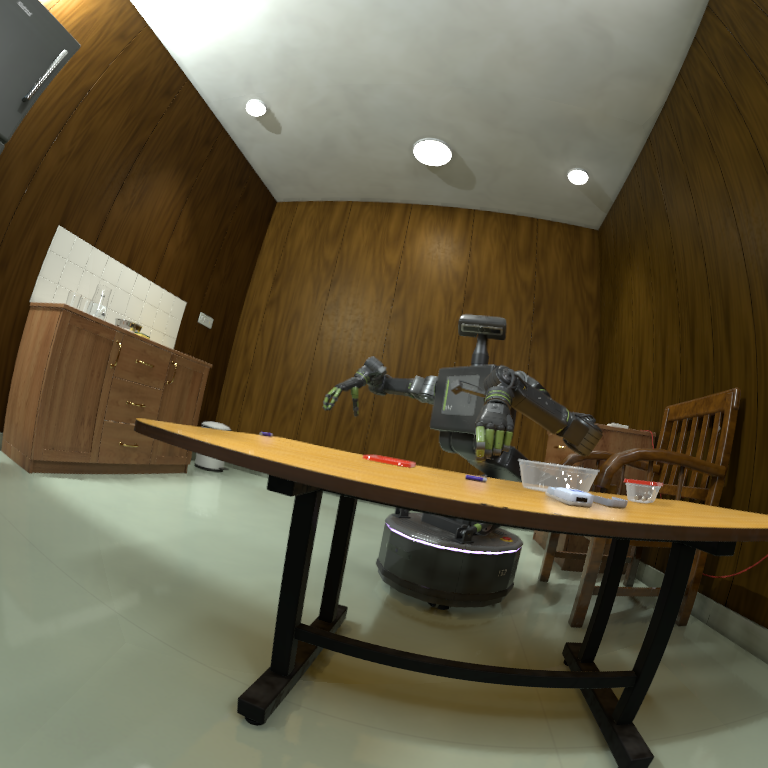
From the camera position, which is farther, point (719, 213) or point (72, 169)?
point (72, 169)

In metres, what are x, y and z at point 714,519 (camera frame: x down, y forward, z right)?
(0.205, 0.401, 0.501)

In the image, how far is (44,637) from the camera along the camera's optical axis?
39.9 cm

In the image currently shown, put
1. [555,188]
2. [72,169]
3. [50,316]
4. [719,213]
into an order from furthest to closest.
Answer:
[555,188] → [72,169] → [50,316] → [719,213]

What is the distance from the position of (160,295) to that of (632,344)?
330.1 cm

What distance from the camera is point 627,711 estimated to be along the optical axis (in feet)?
1.319

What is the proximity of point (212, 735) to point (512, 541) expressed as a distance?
3.582 feet

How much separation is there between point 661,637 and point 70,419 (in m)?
2.239

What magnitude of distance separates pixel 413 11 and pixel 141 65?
174.3cm

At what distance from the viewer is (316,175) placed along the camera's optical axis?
3156mm

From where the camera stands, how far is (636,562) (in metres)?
1.388

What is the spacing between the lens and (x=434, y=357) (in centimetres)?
308.8

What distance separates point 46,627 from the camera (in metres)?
0.429

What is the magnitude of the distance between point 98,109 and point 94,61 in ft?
1.076

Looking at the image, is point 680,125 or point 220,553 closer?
point 220,553

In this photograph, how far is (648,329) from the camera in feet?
6.377

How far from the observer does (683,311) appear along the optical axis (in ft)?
5.000

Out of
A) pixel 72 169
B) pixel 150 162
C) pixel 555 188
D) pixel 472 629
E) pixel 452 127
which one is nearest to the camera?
pixel 472 629

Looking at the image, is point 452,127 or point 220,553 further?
point 452,127

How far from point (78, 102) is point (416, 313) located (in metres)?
2.955

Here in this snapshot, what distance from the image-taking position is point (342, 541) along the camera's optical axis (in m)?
0.818

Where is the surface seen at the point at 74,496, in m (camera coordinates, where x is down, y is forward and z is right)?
(0.472, 1.187, -1.298)

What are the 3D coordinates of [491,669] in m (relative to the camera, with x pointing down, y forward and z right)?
(0.468, 0.488, 0.176)
